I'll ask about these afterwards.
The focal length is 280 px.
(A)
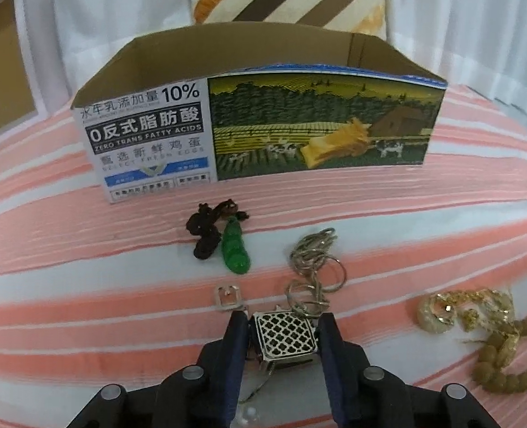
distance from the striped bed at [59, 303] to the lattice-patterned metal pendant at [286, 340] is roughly 0.136 metres
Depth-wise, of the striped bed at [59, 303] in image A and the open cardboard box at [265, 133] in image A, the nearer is the striped bed.
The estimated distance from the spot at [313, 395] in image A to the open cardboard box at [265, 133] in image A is 0.156 metres.
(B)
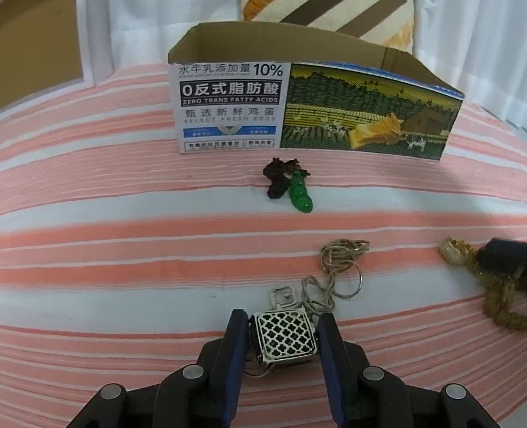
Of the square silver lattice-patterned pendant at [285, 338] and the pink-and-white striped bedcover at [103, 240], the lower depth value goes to the square silver lattice-patterned pendant.
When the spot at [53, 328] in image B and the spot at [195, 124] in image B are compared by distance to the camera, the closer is the spot at [53, 328] in image B.
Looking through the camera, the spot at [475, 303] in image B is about 0.135 metres away.
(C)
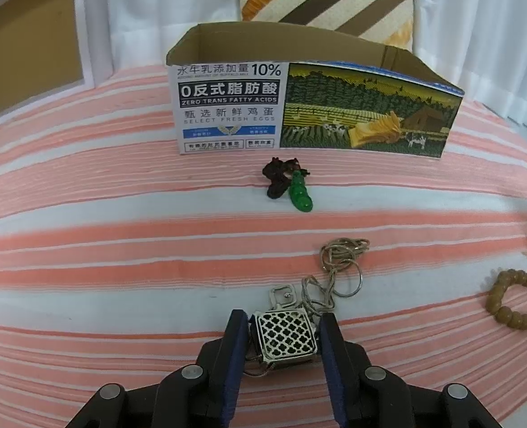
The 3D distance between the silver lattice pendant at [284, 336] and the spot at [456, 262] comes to 0.138 metres.
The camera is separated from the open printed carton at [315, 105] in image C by 0.214 metres.
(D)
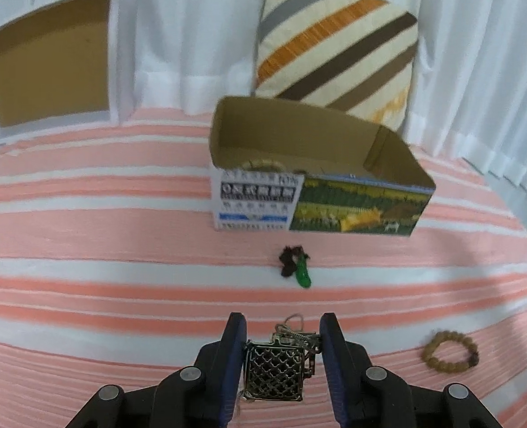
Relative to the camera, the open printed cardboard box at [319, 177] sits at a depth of 0.280 metres.
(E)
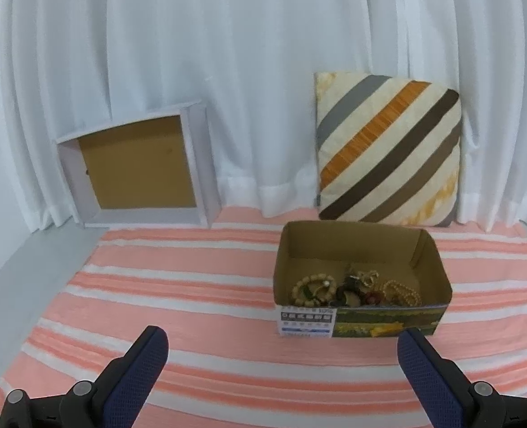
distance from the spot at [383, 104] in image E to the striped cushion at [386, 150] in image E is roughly 0.115 metres
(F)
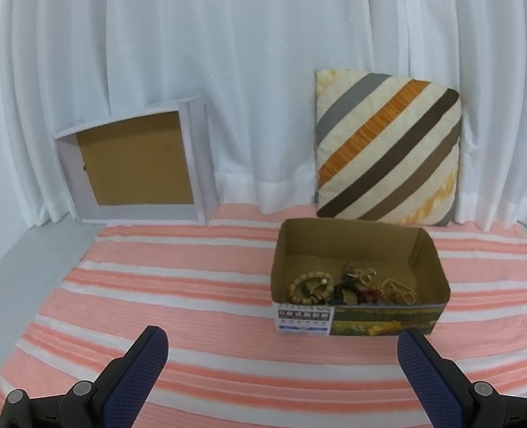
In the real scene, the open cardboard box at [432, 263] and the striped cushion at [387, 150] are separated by 0.288 metres, point to point.
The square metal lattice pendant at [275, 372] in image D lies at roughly 0.098 metres from the camera.
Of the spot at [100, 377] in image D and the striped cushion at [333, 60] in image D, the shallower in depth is the spot at [100, 377] in image D.
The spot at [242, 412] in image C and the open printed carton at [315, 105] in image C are 0.217 metres apart.
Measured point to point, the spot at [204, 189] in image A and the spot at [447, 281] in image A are 0.175 metres apart.
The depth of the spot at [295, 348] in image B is 0.102 metres.
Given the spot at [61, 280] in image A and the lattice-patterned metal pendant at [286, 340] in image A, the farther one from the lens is the spot at [61, 280] in image A.
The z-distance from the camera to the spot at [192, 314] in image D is 0.227 metres.
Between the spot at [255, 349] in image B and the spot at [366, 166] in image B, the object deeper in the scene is the spot at [366, 166] in image B.
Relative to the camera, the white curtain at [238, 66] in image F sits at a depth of 0.593 metres.
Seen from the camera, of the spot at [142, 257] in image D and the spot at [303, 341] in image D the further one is the spot at [142, 257] in image D.
